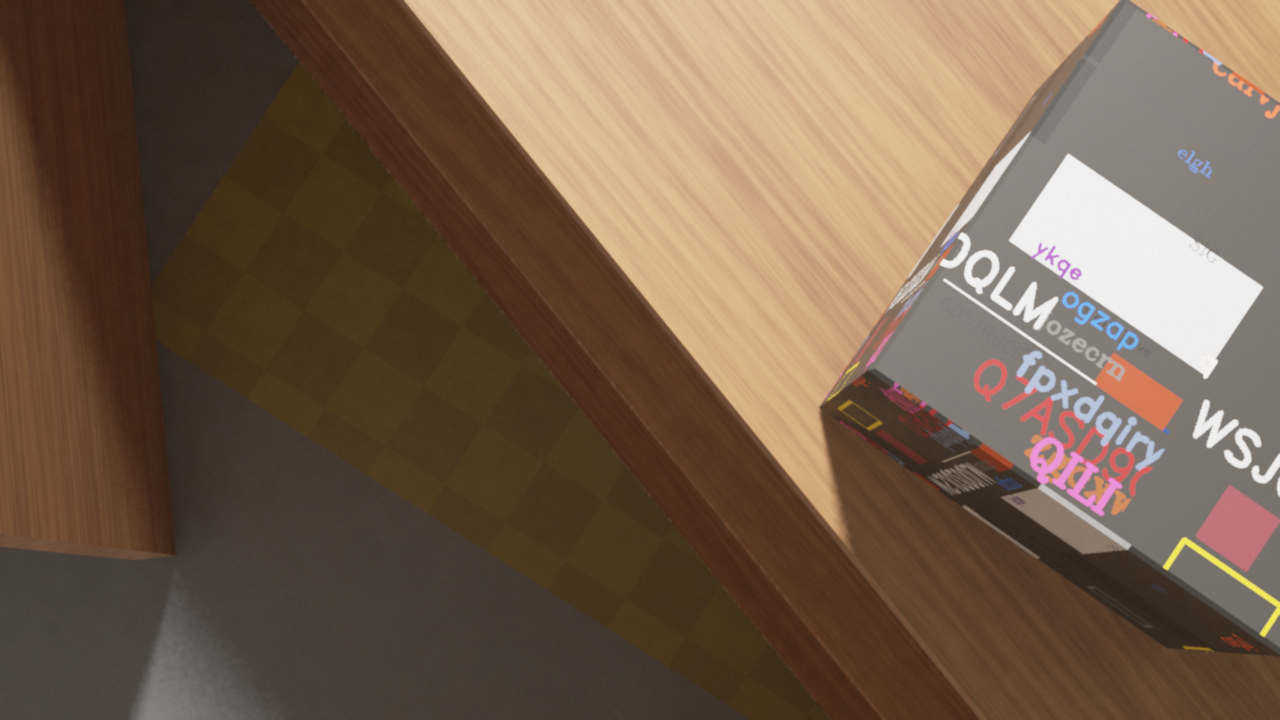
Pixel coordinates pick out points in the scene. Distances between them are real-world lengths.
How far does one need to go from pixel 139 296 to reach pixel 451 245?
0.346 ft

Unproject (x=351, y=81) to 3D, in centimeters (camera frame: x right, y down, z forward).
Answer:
(-9.8, -9.5, 85.6)

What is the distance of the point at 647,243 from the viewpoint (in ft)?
1.487

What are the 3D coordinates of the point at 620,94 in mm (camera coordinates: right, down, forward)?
(-4, -48, 456)

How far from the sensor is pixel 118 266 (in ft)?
2.594

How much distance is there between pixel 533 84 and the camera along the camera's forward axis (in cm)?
45.5

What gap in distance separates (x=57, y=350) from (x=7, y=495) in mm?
89

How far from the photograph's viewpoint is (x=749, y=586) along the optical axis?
843mm

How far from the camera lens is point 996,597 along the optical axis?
449mm

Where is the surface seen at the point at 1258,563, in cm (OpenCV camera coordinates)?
(9.3, 3.1, 37.7)

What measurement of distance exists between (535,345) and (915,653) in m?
0.243

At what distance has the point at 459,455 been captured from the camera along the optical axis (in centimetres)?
85.4

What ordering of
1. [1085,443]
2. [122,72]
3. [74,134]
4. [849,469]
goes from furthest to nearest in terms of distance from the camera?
1. [122,72]
2. [74,134]
3. [849,469]
4. [1085,443]

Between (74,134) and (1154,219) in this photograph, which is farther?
(74,134)

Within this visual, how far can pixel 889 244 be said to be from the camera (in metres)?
0.455

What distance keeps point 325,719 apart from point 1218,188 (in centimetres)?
52.3

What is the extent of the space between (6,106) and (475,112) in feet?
0.392

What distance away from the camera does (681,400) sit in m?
0.650

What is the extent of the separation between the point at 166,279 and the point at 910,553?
0.463 metres

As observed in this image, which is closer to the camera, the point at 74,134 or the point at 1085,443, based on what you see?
the point at 1085,443

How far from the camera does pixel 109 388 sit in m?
0.750

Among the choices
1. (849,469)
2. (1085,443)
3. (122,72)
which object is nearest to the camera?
(1085,443)

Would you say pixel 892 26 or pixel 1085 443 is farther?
pixel 892 26
